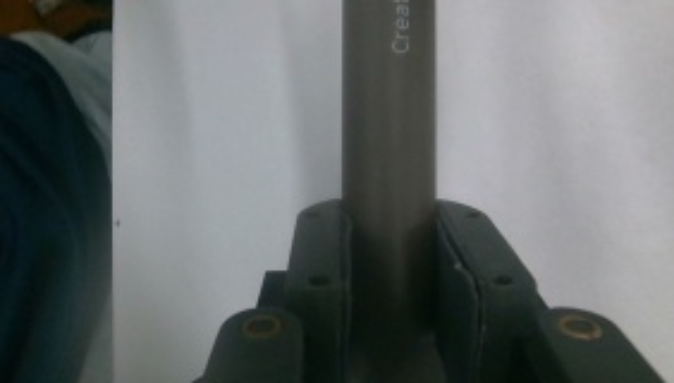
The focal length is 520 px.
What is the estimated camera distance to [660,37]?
193mm

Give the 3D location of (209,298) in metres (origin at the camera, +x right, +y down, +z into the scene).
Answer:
(-0.046, 0.039, 0.187)

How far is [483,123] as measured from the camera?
0.192 m

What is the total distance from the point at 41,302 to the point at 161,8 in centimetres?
15.6

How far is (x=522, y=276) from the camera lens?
0.068m

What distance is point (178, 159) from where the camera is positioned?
202 millimetres

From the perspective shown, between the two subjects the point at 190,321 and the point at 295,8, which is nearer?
the point at 190,321

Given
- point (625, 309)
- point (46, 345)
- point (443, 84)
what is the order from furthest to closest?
point (46, 345), point (443, 84), point (625, 309)

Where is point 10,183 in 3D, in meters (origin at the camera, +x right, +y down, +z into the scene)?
(-0.164, -0.004, 0.261)

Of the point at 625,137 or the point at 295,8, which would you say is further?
the point at 295,8

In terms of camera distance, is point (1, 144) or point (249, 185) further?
point (1, 144)

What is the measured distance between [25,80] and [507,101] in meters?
0.268

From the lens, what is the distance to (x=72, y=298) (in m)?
0.265

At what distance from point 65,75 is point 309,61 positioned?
0.199 metres

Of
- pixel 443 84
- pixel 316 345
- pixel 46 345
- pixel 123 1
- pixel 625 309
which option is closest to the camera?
pixel 316 345

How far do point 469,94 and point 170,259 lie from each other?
127 mm

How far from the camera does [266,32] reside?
21.1 centimetres

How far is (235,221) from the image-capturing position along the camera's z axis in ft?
0.634

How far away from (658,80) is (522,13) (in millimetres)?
55

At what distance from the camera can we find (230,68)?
0.685 ft

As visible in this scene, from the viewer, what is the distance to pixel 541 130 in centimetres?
18.9

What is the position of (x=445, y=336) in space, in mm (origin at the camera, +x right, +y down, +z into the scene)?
(16, 22, 78)
